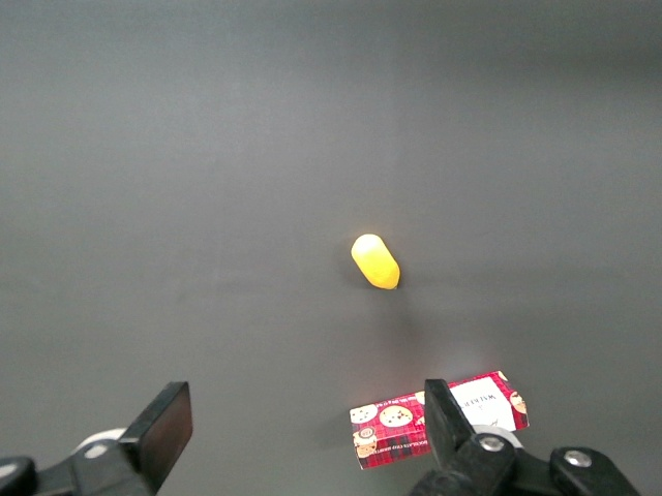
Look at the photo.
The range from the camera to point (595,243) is 587 mm.
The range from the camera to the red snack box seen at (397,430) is 567 mm.
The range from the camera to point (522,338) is 609 mm.
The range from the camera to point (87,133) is 551 mm.
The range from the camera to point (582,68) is 545 mm.
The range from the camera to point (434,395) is 127 mm.
